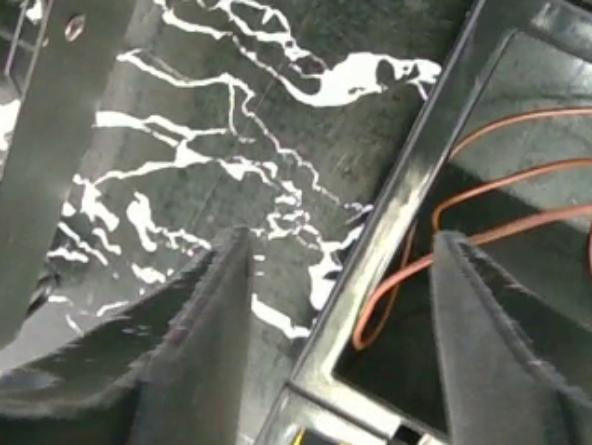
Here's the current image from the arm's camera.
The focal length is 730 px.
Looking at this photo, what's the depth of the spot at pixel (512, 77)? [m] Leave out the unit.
0.220

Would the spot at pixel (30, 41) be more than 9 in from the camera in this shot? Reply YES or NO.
YES

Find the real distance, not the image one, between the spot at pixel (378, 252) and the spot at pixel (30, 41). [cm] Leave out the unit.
17.3

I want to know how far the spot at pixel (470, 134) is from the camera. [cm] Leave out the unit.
23.1

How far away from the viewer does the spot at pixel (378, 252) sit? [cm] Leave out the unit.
17.4

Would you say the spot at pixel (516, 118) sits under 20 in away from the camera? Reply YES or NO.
YES

